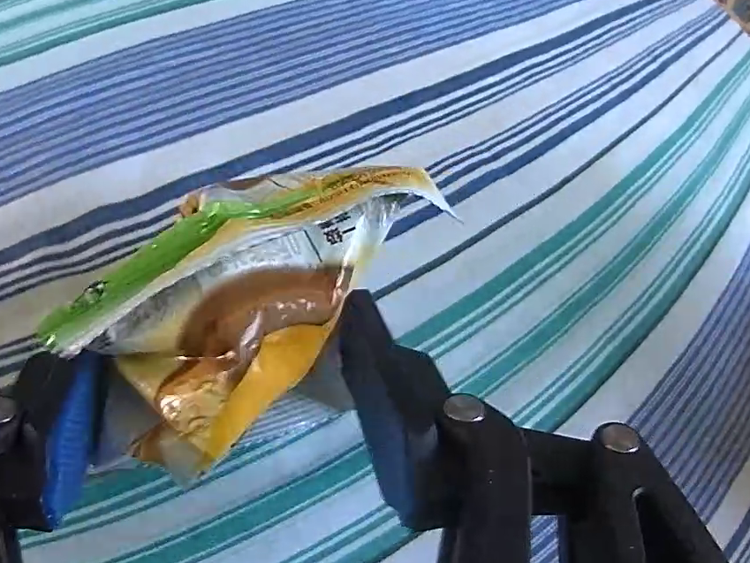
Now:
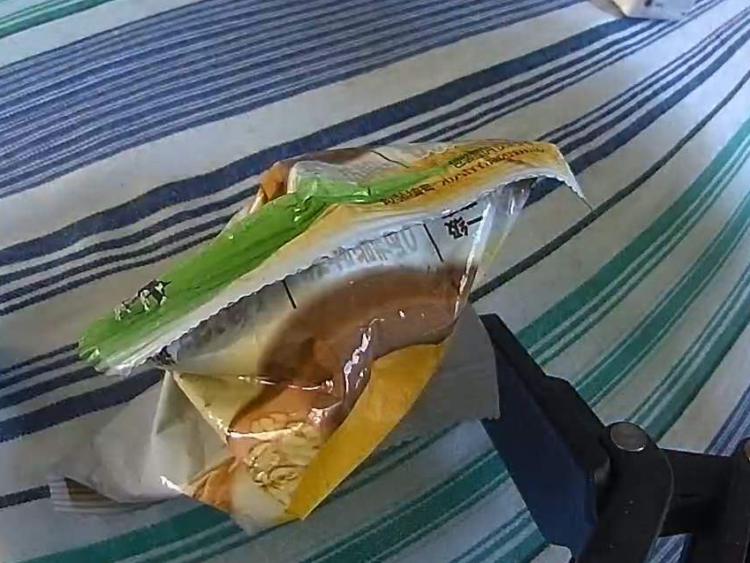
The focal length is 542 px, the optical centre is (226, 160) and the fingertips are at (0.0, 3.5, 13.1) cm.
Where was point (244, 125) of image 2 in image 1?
[171, 155]
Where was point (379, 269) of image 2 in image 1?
[267, 267]
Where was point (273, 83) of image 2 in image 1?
[199, 117]
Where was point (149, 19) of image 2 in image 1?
[97, 61]
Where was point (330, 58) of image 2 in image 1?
[252, 93]
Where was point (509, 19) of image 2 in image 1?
[424, 50]
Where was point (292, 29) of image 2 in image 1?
[221, 67]
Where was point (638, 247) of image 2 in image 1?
[537, 256]
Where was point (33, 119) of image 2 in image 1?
out of view
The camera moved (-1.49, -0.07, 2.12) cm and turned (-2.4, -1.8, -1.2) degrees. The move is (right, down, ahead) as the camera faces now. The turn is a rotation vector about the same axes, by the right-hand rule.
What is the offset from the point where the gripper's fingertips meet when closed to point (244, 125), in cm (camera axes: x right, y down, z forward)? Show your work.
Match in image 1: (171, 155)
Lens distortion: small
Corrected for the turn = (171, 155) rotated by (2.4, 1.8, 1.2) degrees = (188, 131)
Shift in x = 188 − 244 = -56 px
Pixels from centre = 188 − 226 = -38 px
Depth = (focal length × move right − pixels from centre × move ahead) / shift = (542 × (-1.49) − (-38) × 2.12) / (-56) = (-807.58 − (-80.56)) / (-56) = -727.02 / (-56) = 13.0 cm
Right of the camera = (x − centre x) × depth / focal length = (244 − 226) × 13.0 / 542 = 0.4 cm
Down from the camera = (y − centre y) × depth / focal length = (125 − 160) × 13.0 / 542 = -0.8 cm
From the fingertips = (right, down, depth) − fingertips = (0.4, -0.8, 13.0) − (0.0, 3.5, 13.1) = (0.4, -4.3, -0.1) cm
Between the fingers? no
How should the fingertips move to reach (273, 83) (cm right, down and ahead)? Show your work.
Match in image 1: (199, 117)
Lens distortion: small
Corrected for the turn = (199, 117) rotated by (2.4, 1.8, 1.2) degrees = (217, 94)
Shift in x = 217 − 273 = -56 px
Pixels from centre = 217 − 226 = -9 px
Depth = (focal length × move right − pixels from centre × move ahead) / shift = (542 × (-1.49) − (-9) × 2.12) / (-56) = (-807.58 − (-19.08)) / (-56) = -788.5 / (-56) = 14.1 cm
Right of the camera = (x − centre x) × depth / focal length = (273 − 226) × 14.1 / 542 = 1.2 cm
Down from the camera = (y − centre y) × depth / focal length = (83 − 160) × 14.1 / 542 = -2.0 cm
From the fingertips = (right, down, depth) − fingertips = (1.2, -2.0, 14.1) − (0.0, 3.5, 13.1) = (1.2, -5.5, 1.0) cm
Between the fingers? no
